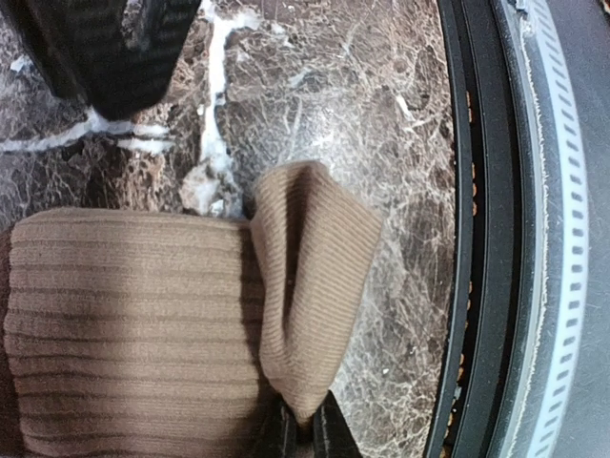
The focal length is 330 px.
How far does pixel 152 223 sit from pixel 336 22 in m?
0.103

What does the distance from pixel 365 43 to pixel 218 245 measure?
97 millimetres

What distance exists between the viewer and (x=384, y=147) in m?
0.114

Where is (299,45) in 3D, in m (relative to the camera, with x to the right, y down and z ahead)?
(0.001, -0.068, 0.108)

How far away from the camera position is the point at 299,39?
0.354 ft

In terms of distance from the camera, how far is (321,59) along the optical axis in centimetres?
11.0

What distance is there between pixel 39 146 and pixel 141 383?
81 millimetres

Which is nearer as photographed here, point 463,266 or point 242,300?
point 242,300

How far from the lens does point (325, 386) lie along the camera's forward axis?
8.1 cm

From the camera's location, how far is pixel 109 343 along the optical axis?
0.077m

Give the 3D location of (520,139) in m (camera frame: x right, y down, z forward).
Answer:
(0.116, -0.047, 0.139)

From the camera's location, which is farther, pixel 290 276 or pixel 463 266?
pixel 463 266

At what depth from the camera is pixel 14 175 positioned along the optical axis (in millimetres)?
78

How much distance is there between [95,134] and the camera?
87 mm

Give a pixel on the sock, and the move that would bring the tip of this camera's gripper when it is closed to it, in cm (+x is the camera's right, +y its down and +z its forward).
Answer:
[132, 315], offset (-4.7, -2.9, -1.0)

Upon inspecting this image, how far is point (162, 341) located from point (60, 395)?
0.040 metres

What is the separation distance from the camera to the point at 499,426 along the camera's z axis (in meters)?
0.128
